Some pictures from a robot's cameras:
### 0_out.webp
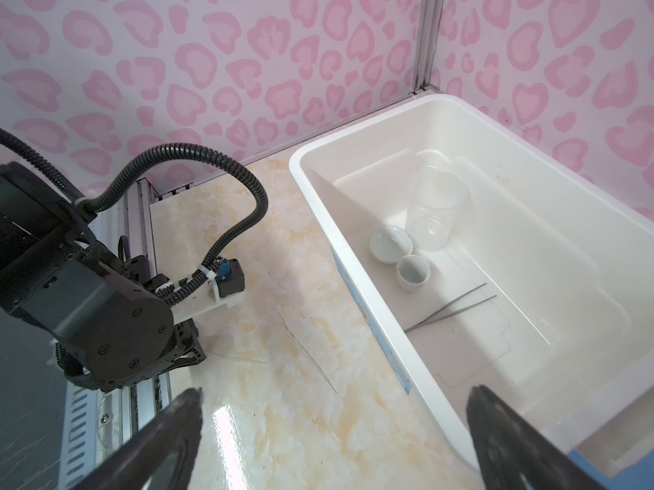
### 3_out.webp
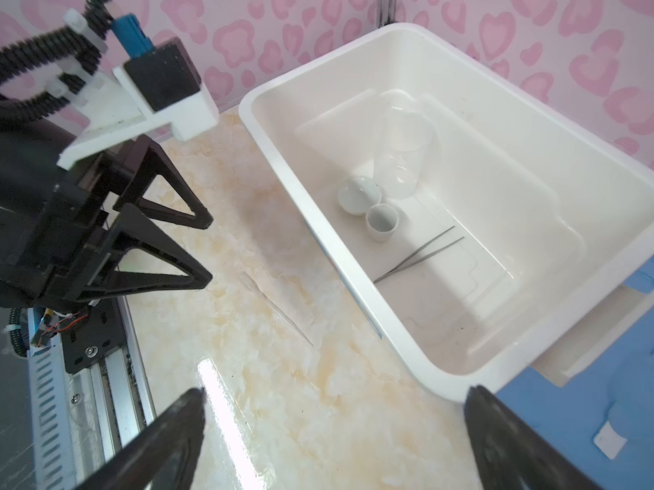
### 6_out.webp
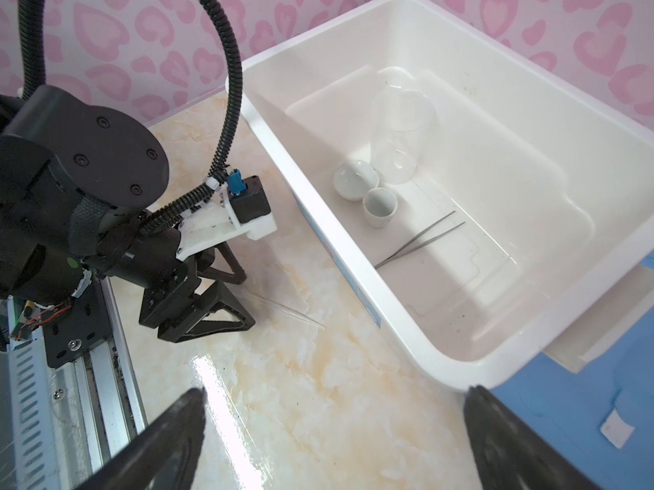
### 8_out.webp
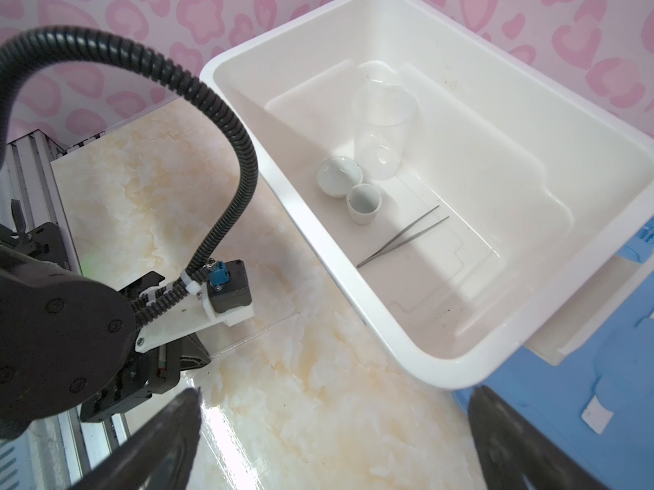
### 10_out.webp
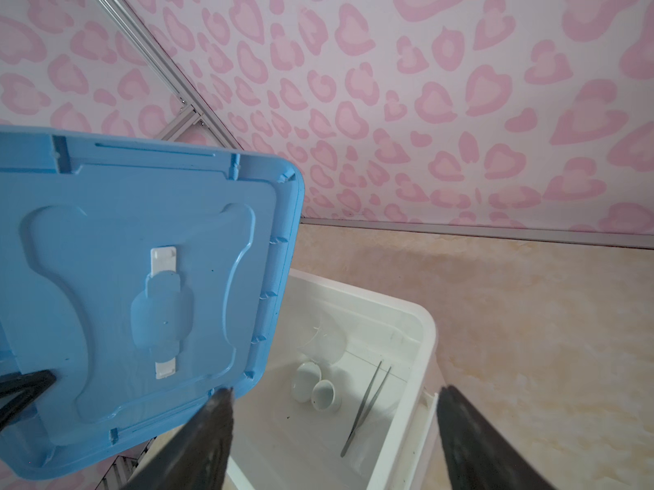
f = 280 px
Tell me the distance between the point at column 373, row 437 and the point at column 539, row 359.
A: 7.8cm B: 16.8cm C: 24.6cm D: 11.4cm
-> C
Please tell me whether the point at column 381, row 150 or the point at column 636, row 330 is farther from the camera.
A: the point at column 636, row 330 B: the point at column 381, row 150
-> B
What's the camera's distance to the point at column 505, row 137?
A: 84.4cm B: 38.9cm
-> B
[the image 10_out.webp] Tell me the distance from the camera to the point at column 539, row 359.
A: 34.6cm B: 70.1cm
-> A
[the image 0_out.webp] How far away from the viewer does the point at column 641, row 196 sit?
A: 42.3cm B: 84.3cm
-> A
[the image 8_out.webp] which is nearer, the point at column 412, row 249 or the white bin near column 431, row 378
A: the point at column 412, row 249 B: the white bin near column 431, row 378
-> B
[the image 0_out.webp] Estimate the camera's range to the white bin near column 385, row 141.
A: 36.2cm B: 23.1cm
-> A
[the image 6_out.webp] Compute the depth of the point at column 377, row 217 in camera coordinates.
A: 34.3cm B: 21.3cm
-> A
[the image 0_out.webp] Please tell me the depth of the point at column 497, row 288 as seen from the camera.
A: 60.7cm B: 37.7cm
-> B
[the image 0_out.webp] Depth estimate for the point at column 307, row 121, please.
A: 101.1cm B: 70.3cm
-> B
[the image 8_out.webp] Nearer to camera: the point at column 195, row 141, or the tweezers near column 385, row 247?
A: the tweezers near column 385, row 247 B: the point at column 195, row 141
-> A
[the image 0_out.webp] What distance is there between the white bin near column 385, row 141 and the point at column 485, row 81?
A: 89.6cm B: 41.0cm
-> B
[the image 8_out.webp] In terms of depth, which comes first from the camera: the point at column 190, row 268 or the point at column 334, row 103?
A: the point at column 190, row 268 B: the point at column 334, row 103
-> A
